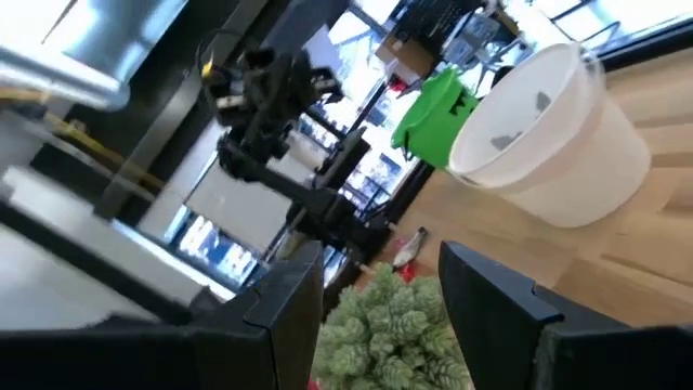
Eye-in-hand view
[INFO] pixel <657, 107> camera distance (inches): 12.9
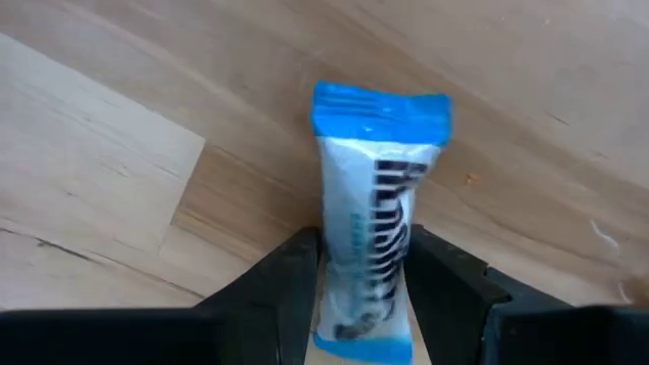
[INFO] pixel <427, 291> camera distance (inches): 3.3
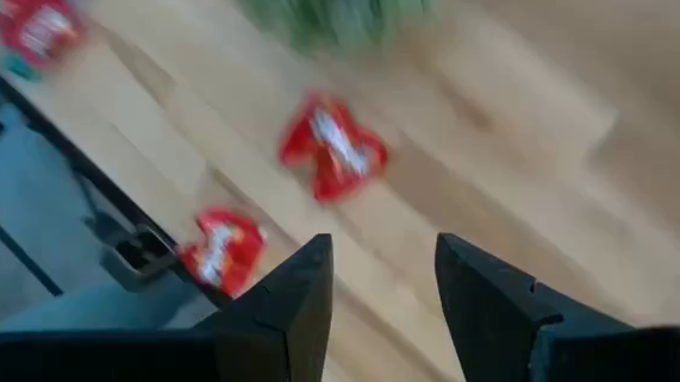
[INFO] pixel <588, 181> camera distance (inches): 9.6
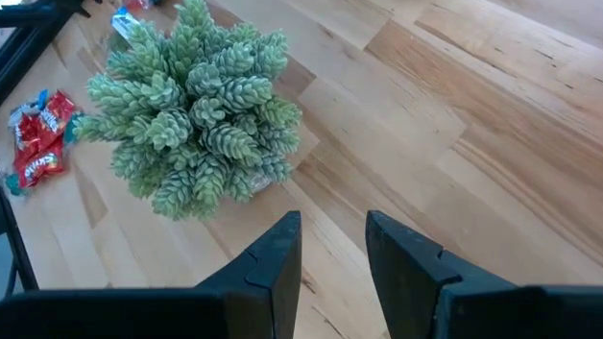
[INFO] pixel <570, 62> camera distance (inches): 8.6
